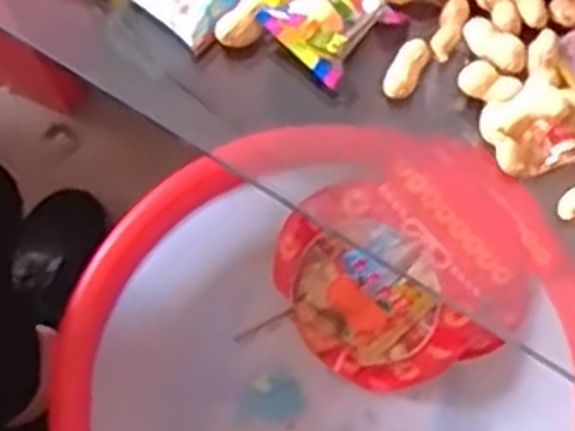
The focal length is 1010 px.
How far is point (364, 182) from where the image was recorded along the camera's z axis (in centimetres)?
73.3

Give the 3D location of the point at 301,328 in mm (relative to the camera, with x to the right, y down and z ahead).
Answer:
(11, 88, 784)

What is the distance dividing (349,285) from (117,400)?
19.4cm

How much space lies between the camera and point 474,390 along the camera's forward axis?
0.773 metres

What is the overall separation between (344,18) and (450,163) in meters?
0.232

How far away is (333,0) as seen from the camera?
19.38 inches

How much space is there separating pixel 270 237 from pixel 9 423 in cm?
26.0

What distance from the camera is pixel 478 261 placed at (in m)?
0.707

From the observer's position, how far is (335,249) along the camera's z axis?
2.456 feet

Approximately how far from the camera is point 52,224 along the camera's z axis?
0.968m

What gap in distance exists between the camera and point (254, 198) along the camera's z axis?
75.3cm

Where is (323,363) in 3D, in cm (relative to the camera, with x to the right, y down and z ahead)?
(2.8, 11.4, 77.6)

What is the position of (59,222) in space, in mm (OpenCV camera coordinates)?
(-214, 7, 969)

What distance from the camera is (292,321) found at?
783 millimetres

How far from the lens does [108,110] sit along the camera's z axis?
102.4cm

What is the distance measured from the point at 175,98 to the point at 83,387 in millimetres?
339

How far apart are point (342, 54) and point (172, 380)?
359 mm
